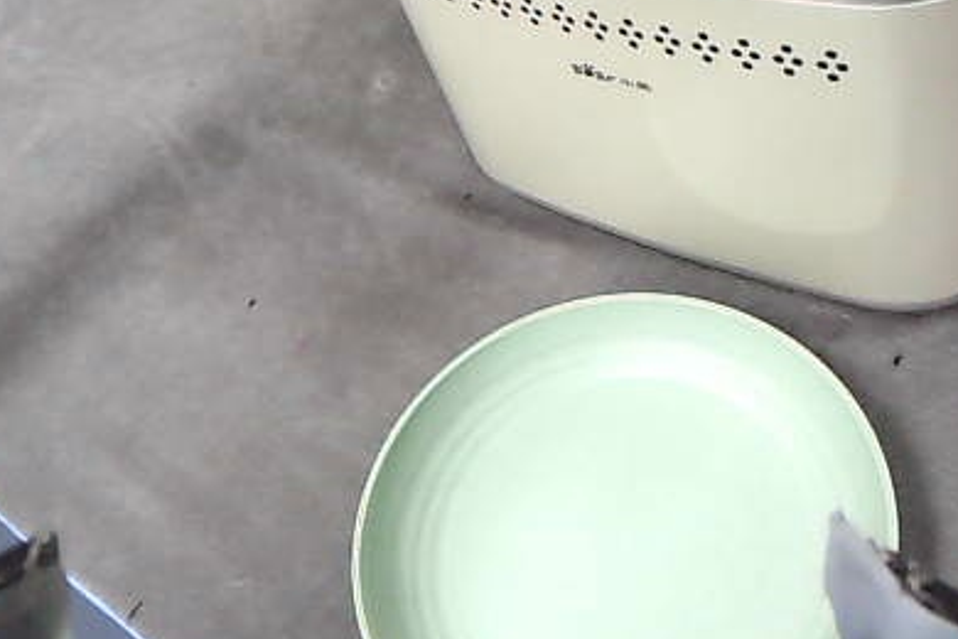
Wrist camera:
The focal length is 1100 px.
camera range to the toaster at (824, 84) (mm) = 332
fingertip-to-pale mint-green round plate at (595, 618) displacement (mm; use signs: + is left and up and forward) = -51, -168, +231
Own-frame vertical fingertip shift toward the toaster = up
the toaster left or right of hand = right
